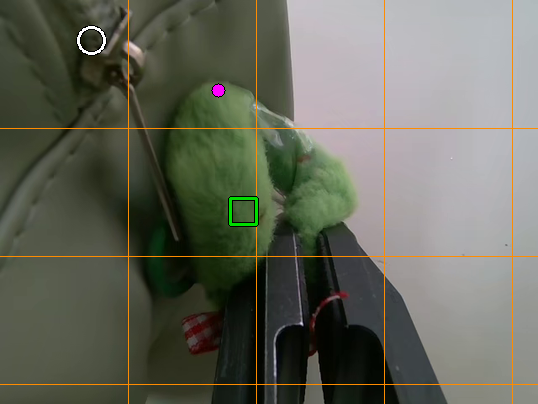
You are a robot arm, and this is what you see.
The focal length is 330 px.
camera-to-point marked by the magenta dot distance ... 3 in
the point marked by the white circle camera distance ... 2 in
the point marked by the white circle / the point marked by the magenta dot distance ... 1 in
